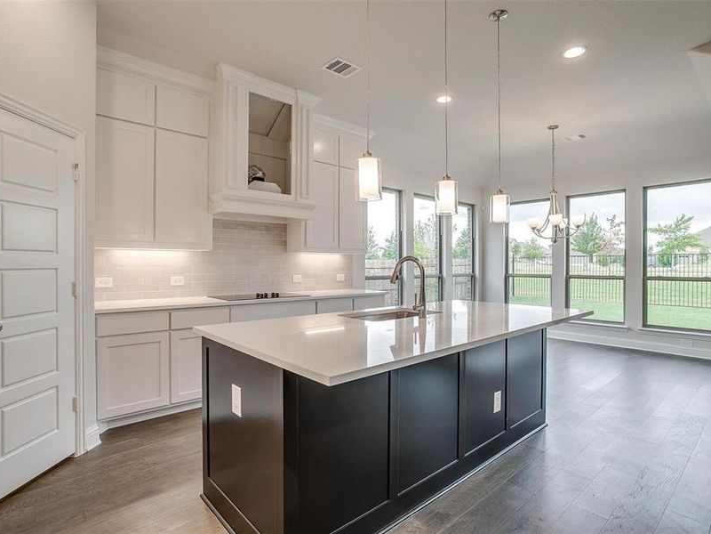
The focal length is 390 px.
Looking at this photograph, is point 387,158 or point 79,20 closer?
point 79,20

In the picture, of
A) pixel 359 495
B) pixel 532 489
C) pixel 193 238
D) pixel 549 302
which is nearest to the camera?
pixel 359 495

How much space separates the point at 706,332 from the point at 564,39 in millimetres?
4739

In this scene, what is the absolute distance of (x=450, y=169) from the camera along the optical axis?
6.72 metres

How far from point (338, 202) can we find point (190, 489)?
332cm

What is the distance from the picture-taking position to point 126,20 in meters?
2.78

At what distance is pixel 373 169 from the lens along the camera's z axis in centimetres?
235

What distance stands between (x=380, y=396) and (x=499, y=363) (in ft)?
3.69

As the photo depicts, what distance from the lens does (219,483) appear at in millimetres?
1990

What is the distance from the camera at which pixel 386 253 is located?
5.93m

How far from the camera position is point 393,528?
1.89 m

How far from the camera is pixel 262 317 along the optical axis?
12.2 feet

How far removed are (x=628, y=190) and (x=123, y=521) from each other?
705 cm

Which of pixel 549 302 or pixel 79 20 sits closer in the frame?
pixel 79 20

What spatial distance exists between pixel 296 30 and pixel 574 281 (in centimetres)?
588

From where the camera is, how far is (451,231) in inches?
272

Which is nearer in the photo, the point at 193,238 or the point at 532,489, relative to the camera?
the point at 532,489

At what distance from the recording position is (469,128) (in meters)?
5.05

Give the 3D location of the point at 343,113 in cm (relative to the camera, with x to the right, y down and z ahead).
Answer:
(-14, -177, 451)

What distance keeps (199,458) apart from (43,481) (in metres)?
0.85

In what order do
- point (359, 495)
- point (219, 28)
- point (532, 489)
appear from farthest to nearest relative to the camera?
point (219, 28) > point (532, 489) > point (359, 495)

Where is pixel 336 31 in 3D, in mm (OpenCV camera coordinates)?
(-145, -1760, 2926)

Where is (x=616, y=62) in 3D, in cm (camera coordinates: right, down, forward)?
(221, -173, 337)
